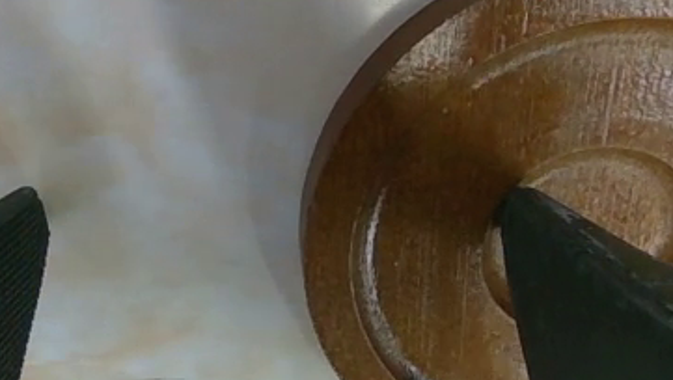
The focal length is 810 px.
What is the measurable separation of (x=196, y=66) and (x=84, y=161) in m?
0.028

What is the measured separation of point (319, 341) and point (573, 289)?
0.190 feet

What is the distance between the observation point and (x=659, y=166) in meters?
0.149

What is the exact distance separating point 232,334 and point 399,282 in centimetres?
3.7

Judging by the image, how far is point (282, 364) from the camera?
17.2cm

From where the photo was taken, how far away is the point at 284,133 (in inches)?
5.81

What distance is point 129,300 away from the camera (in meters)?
0.162

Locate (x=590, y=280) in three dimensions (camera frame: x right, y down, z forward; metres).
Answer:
(0.034, 0.012, 0.113)

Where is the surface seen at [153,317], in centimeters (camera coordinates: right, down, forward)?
(-3.7, 2.6, 16.4)

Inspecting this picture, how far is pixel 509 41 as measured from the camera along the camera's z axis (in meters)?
0.135

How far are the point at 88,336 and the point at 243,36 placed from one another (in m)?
0.071

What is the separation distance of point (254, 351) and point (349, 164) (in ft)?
0.163

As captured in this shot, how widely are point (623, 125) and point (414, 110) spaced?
0.037 metres

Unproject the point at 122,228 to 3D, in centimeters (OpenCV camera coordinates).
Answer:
(-4.2, 0.7, 15.4)

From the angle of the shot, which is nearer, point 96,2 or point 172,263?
point 96,2

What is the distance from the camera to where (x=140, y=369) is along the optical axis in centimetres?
17.0

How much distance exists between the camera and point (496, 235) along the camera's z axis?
0.501ft

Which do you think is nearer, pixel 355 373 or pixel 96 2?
pixel 96 2

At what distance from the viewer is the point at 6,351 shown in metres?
0.125

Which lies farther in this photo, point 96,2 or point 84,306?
point 84,306

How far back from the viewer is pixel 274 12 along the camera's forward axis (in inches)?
5.38
